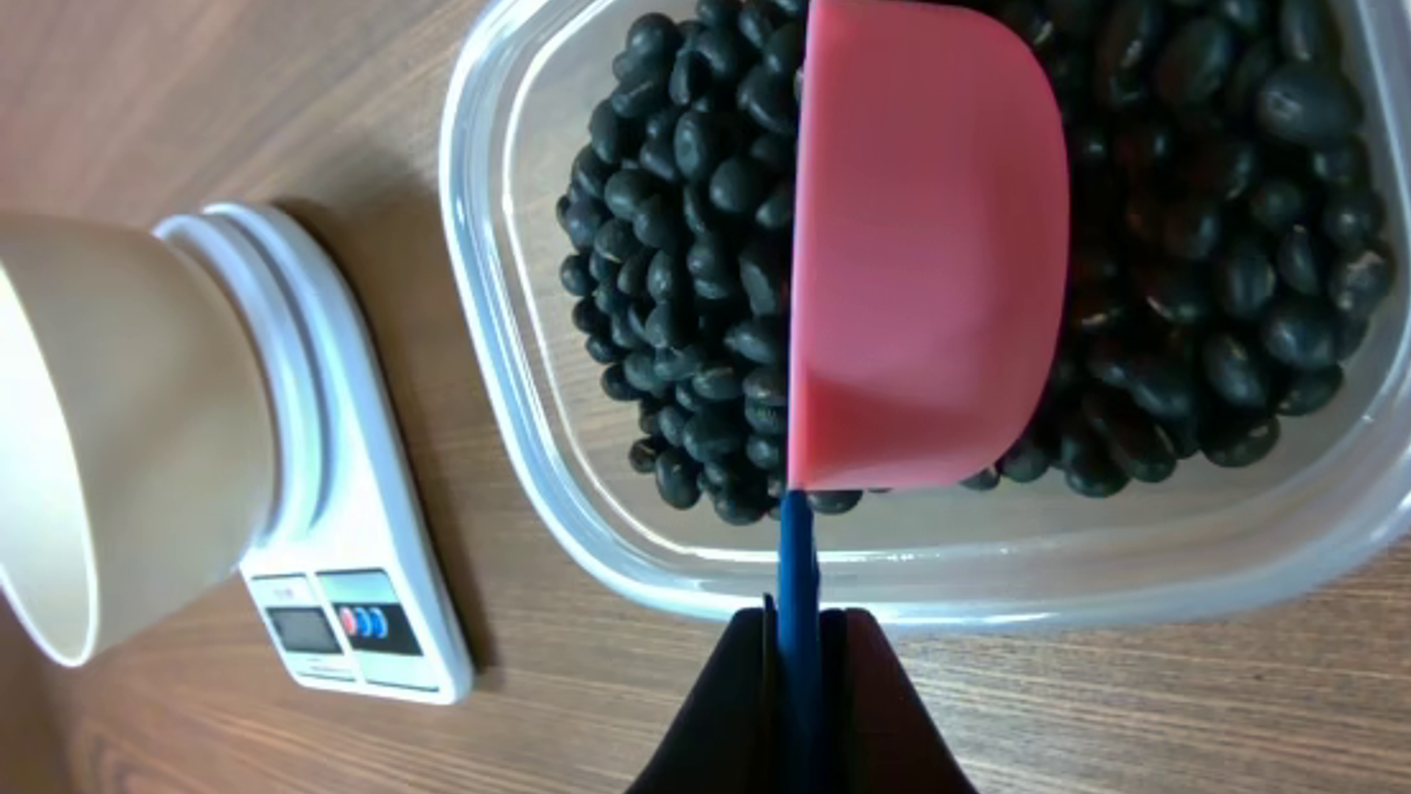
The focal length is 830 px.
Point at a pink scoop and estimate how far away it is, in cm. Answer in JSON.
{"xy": [886, 414], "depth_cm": 10.7}
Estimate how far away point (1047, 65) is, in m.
0.120
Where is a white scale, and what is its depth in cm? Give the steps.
Pixel: (343, 578)
Opposite edges: (227, 206), (380, 696)
Span in the image = √((380 - 227)² + (696 - 206)²) = 513 px
Actual span ≈ 21.4 cm
Depth = focal length × actual span / span in the image = 830 × 21.4 / 513 = 34.6 cm
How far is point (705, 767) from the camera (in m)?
0.059
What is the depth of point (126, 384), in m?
0.256
